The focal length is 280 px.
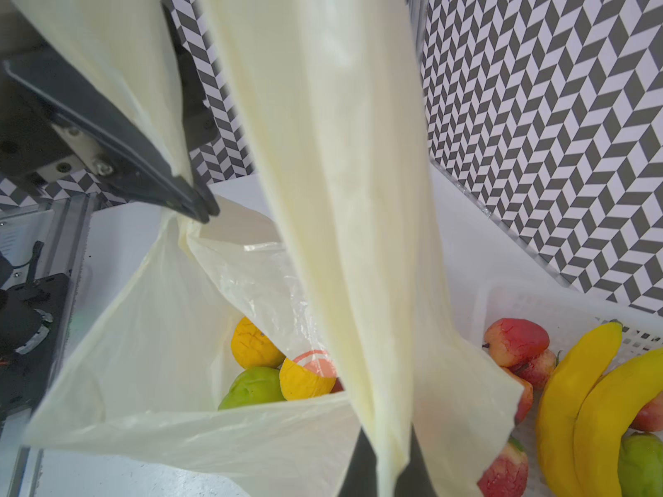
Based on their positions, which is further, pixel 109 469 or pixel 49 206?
pixel 49 206

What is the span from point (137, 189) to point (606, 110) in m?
0.515

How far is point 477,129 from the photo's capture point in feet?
1.786

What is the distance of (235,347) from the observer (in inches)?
11.36

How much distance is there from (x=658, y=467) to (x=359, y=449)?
34.2cm

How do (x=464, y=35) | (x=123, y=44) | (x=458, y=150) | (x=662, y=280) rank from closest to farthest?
1. (x=123, y=44)
2. (x=662, y=280)
3. (x=464, y=35)
4. (x=458, y=150)

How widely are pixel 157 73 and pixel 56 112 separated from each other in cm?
4.2

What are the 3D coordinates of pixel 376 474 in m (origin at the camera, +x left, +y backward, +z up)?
(-0.010, -0.058, -0.047)

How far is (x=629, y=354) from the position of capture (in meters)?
0.250

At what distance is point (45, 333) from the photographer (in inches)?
16.98

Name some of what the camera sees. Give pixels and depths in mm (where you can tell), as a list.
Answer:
- strawberry (656, 415): 222 mm
- fake fruits (251, 344)

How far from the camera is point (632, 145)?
0.304 meters

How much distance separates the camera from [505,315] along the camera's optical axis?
1.020 feet

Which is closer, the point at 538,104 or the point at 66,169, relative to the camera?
the point at 66,169

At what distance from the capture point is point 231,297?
0.174 metres

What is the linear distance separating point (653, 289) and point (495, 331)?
23.6 cm

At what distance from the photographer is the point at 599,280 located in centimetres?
36.7

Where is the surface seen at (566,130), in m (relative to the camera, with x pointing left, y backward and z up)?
(-0.358, -0.380, 0.170)
